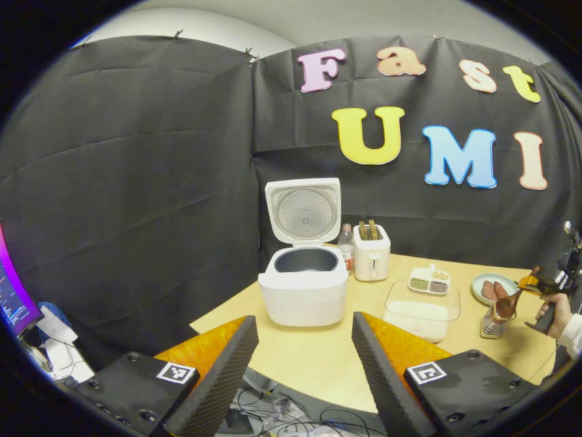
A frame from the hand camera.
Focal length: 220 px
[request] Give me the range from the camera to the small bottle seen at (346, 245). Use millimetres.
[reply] Depth: 832 mm.
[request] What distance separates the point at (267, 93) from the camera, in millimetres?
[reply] 1214 mm, roughly.
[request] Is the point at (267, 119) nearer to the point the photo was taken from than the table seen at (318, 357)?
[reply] no
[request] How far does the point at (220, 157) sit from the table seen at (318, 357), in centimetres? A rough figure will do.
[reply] It comes to 114 cm.
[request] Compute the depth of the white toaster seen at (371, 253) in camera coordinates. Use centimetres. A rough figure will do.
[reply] 76 cm.
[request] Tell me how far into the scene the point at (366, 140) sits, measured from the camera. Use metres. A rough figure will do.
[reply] 0.99 m, roughly.
